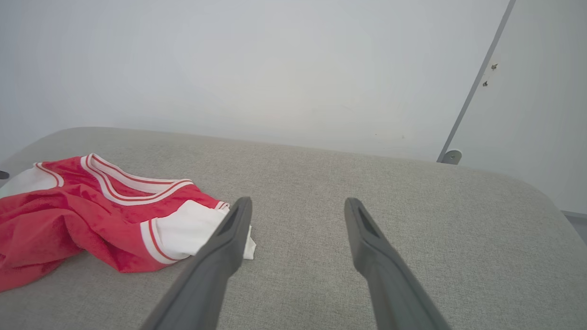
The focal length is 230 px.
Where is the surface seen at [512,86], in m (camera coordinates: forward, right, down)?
(0.505, 0.488, -0.175)

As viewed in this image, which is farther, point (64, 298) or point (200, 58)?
point (200, 58)

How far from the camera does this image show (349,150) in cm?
62.0

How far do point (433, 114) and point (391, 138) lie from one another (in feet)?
0.338

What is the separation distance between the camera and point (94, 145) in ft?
1.590

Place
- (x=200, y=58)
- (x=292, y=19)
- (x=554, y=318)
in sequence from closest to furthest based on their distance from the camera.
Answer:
(x=554, y=318) → (x=292, y=19) → (x=200, y=58)

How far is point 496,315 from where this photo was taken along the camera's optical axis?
0.746 feet

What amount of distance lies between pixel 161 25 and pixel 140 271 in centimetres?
50.9

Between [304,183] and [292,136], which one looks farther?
[292,136]

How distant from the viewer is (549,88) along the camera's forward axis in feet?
1.588

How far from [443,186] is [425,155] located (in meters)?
0.241

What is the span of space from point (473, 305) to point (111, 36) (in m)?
0.832

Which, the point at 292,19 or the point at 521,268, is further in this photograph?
the point at 292,19

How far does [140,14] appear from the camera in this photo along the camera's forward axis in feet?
1.654

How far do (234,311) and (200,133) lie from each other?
0.550 metres

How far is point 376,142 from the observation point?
59.3cm

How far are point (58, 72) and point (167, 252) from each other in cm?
76.6

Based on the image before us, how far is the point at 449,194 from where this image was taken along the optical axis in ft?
1.174

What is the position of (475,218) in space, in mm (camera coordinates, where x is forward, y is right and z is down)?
(321, 252, 75)

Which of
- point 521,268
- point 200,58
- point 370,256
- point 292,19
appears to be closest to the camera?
point 370,256

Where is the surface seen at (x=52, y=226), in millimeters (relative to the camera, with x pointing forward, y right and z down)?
(244, -257, 66)

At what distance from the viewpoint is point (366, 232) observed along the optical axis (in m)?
0.085

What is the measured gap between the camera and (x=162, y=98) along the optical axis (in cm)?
63.7
